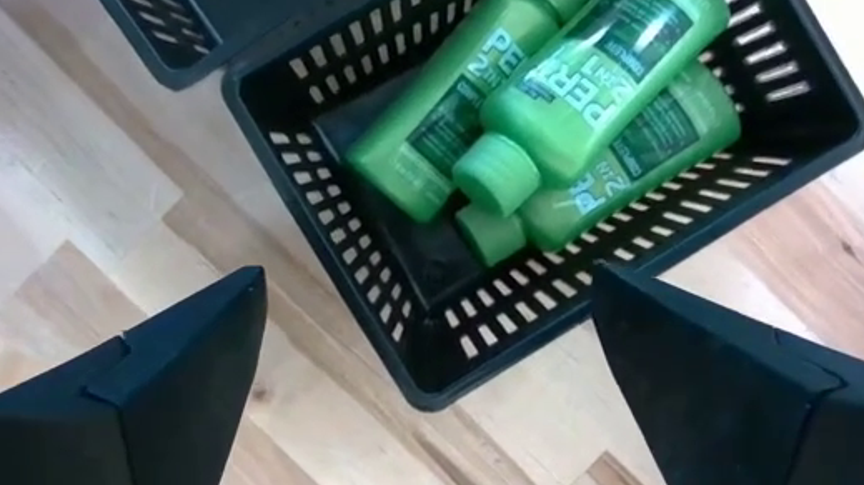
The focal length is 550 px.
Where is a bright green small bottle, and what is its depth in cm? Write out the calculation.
Pixel: (686, 127)
Edges: (476, 254), (724, 95)
Size in the image = sqrt((724 - 476)^2 + (254 - 95)^2) = 295 px
Real size ≈ 9.6 cm
Depth = focal length * real size / size in the image = 550 * 9.6 / 295 = 17.9 cm
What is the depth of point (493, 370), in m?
0.150
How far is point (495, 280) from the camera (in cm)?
19.4
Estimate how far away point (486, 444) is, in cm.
20.6
